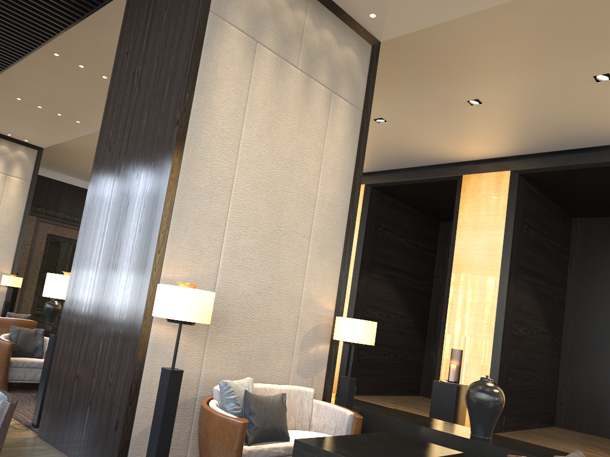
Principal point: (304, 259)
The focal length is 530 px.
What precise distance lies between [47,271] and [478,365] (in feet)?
39.0

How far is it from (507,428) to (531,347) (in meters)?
1.51

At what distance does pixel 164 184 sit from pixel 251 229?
83cm

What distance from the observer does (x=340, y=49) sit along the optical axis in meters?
5.00

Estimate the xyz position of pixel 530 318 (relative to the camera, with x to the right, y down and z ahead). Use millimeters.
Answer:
(3877, 1004, 9069)

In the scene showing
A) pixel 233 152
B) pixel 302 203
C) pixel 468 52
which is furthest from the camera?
pixel 468 52

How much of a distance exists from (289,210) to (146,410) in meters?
1.99

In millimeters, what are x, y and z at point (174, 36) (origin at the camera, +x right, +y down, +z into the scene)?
(-985, -1690, 3991)

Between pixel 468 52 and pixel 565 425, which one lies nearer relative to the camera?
pixel 468 52

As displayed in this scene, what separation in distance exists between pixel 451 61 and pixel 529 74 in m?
0.91

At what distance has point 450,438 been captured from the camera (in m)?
4.18

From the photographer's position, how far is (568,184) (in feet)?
28.6

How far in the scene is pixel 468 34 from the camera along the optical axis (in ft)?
17.9

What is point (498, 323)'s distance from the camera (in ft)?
27.2

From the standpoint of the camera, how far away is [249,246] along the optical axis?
4.24 metres

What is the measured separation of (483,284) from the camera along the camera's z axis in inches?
336

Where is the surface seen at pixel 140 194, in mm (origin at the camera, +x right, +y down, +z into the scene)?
(-1212, -478, 3881)

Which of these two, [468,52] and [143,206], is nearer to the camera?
[143,206]

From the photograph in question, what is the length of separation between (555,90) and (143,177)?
503 centimetres

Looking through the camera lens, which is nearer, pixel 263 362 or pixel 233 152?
pixel 233 152

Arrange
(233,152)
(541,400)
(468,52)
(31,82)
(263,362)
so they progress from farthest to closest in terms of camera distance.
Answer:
(541,400), (31,82), (468,52), (263,362), (233,152)

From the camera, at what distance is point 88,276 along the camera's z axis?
13.7ft

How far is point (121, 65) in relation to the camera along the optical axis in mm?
4543
